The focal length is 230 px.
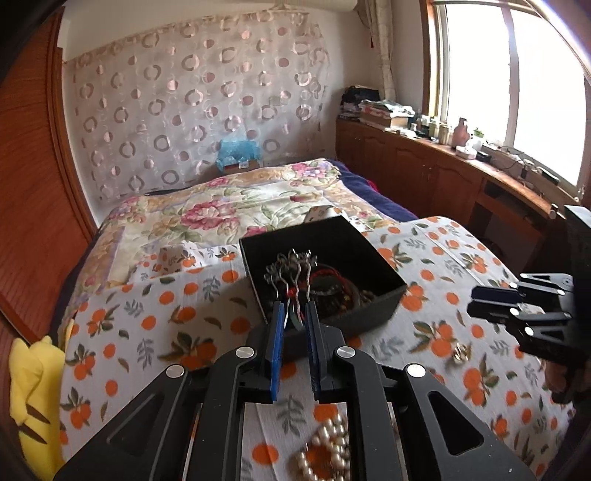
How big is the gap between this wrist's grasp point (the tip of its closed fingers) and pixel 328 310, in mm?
93

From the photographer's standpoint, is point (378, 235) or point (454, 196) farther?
point (454, 196)

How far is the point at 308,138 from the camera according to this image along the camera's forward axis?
76.54 inches

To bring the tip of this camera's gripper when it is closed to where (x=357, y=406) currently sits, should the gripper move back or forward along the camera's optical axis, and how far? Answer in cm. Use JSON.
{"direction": "back", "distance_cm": 8.0}

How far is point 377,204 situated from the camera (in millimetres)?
1010

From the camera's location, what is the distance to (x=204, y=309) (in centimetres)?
23.8

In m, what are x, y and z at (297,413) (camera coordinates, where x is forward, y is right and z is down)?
(0.154, 0.002, 0.134)

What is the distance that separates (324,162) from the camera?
1370mm

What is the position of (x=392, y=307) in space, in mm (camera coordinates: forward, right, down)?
(196, 91, 52)

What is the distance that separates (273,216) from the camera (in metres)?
0.93

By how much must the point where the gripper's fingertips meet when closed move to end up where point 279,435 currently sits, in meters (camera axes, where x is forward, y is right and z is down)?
(0.008, -0.012, 0.113)

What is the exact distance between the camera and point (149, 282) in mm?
264

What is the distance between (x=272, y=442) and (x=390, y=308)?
6.25 inches

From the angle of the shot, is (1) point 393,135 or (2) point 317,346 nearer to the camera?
(2) point 317,346

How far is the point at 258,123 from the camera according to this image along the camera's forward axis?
174.3 cm

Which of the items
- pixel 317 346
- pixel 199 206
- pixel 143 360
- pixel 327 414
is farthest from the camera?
pixel 199 206

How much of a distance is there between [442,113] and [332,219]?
2.00 meters

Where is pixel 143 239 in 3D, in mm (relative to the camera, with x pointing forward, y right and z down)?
(845, -671, -56)

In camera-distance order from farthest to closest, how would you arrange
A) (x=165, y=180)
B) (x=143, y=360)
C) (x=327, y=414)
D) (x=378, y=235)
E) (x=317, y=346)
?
1. (x=165, y=180)
2. (x=378, y=235)
3. (x=143, y=360)
4. (x=327, y=414)
5. (x=317, y=346)

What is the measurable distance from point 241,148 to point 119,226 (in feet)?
4.12

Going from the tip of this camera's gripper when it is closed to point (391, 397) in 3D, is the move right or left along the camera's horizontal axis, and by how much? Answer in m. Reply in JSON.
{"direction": "right", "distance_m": 0.034}

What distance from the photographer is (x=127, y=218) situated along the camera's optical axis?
0.93 m

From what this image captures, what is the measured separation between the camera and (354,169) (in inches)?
77.88

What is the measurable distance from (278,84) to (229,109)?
0.47 meters

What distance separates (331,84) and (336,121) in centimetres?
39.0

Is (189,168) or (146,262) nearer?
(146,262)

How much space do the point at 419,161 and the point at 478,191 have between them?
474mm
